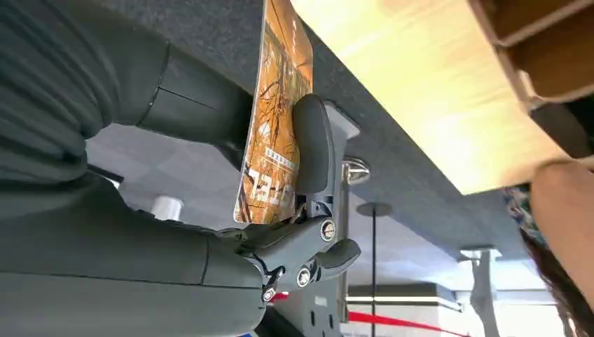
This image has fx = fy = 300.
- what's the real distance the spot at (508, 29) to the spot at (572, 113)
A rough figure will do.
- 28 centimetres
- Now find how far the spot at (581, 50) is from the spot at (156, 208). A rough figure will do.
- 340 centimetres
- Pick the nearer of the spot at (572, 113) and the spot at (517, 29).
- the spot at (517, 29)
- What's the depth of the spot at (508, 29) in this frame? A rough figure will do.
- 13 centimetres
- The spot at (251, 70) is how far from the camera? A rough figure will do.
- 142 centimetres
- From where this photo was taken, how far away is the spot at (156, 208)? A rough figure will do.
- 311 centimetres
- How far away does the spot at (581, 50) sit from the point where this was shot? A rough figure will do.
- 13 centimetres
